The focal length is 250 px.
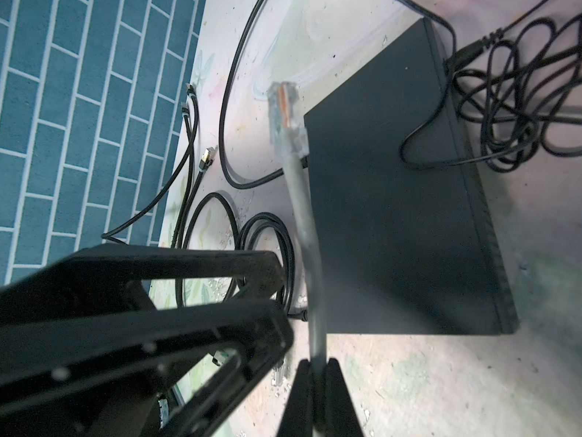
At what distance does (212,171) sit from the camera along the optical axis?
405 millimetres

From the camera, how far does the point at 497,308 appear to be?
0.299 feet

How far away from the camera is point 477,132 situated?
0.413ft

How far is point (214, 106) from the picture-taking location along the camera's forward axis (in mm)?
438

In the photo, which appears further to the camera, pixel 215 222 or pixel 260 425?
pixel 215 222

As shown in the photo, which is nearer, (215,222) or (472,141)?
(472,141)

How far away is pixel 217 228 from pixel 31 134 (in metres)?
0.402

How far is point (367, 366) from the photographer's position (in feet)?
0.511

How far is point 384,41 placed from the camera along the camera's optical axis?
18.7cm

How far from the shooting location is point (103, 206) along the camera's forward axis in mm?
567

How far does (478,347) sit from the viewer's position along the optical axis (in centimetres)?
11.2

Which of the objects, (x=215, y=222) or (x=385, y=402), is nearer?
(x=385, y=402)

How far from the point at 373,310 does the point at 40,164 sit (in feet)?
2.083

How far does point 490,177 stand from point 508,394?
0.097 metres

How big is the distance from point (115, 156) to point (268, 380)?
54.7cm

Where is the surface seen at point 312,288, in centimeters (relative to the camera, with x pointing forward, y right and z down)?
(8.4, 0.8, 2.3)

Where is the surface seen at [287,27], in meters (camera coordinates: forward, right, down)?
(0.297, -0.002, -0.205)
